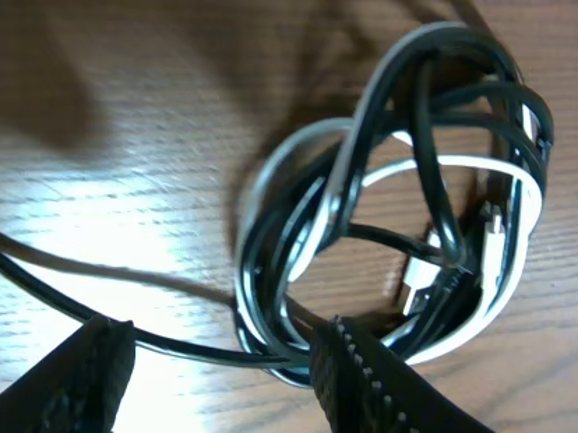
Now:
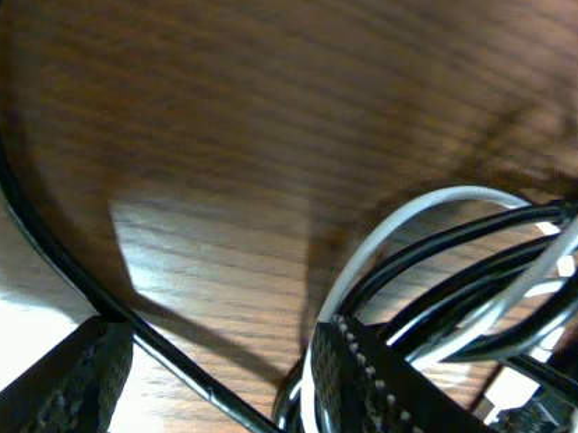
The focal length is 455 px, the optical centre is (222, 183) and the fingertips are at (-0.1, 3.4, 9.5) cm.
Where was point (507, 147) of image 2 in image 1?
[322, 76]
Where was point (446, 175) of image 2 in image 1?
[290, 112]
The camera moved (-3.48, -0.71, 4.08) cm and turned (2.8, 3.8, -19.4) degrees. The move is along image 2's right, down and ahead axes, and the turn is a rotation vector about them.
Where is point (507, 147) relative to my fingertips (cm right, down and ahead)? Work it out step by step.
Same point in image 1: (322, 76)
Lens distortion: small
With the camera's turn undone = (322, 76) rotated by (-2.8, -3.8, 19.4) degrees = (316, 133)
Disparity in x = 316 - 507 = -191 px
Pixels from centre = 316 - 222 = 94 px
Depth = (focal length * move right - pixels from centre * move ahead) / disparity = (455 * (-3.48) - 94 * 4.08) / (-191) = (-1583.4 - 383.52) / (-191) = -1966.92 / (-191) = 10.3 cm
Right of the camera = (x - centre x) * depth / focal length = (507 - 222) * 10.3 / 455 = 6.5 cm
Down from the camera = (y - centre y) * depth / focal length = (147 - 183) * 10.3 / 455 = -0.8 cm
From the fingertips = (right, down, depth) - fingertips = (6.5, -0.8, 10.3) - (-0.1, 3.4, 9.5) = (6.6, -4.2, 0.8) cm
If I closed now, would that point be between the fingertips? no
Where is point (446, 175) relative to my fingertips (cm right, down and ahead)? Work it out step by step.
Same point in image 1: (290, 112)
Lens distortion: small
With the camera's turn undone = (290, 112) rotated by (-2.8, -3.8, 19.4) degrees = (275, 156)
Disparity in x = 275 - 446 = -171 px
Pixels from centre = 275 - 222 = 53 px
Depth = (focal length * move right - pixels from centre * move ahead) / disparity = (455 * (-3.48) - 53 * 4.08) / (-171) = (-1583.4 - 216.24) / (-171) = -1799.64 / (-171) = 10.5 cm
Right of the camera = (x - centre x) * depth / focal length = (446 - 222) * 10.5 / 455 = 5.2 cm
Down from the camera = (y - centre y) * depth / focal length = (175 - 183) * 10.5 / 455 = -0.2 cm
From the fingertips = (right, down, depth) - fingertips = (5.2, -0.2, 10.5) - (-0.1, 3.4, 9.5) = (5.3, -3.6, 1.0) cm
If I closed now, would that point be between the fingertips? no
